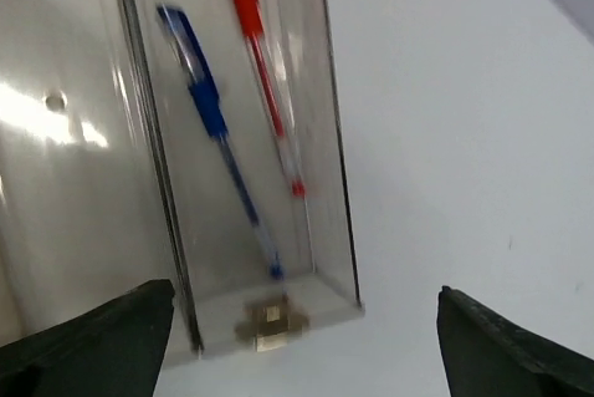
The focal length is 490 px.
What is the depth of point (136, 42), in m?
0.228
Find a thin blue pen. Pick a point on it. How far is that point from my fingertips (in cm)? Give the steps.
Where the fingertips would meet: at (301, 294), depth ~ 14.9 cm
Thin blue pen: at (201, 85), depth ~ 23.7 cm
Ahead = object depth - fingertip depth = 23.7 - 14.9 = 8.8 cm
Right of the fingertips ~ -5.2 cm
Down from the fingertips ~ -9.2 cm
Distance = sqrt(ahead**2 + right**2 + down**2) = sqrt(8.8**2 + (-5.2)**2 + (-9.2)**2) = 13.8 cm
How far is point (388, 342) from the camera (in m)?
0.322
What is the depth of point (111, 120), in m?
0.232
